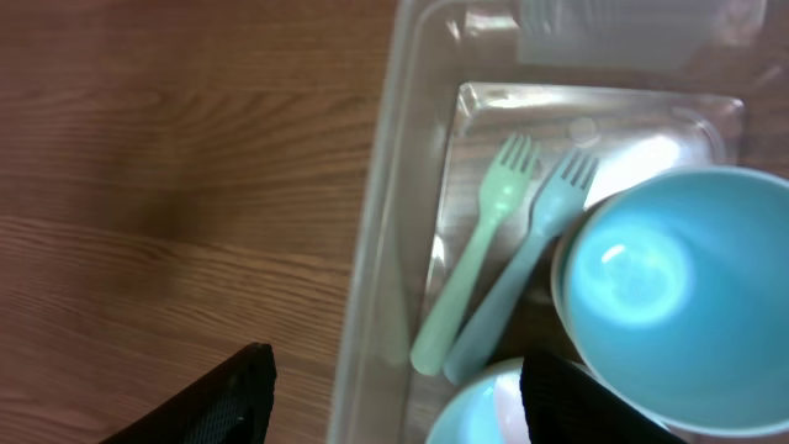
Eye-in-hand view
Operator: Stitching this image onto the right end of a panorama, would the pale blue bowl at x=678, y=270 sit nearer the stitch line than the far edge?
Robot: No.
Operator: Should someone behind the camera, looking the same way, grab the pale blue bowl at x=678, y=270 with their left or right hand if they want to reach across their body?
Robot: Left.
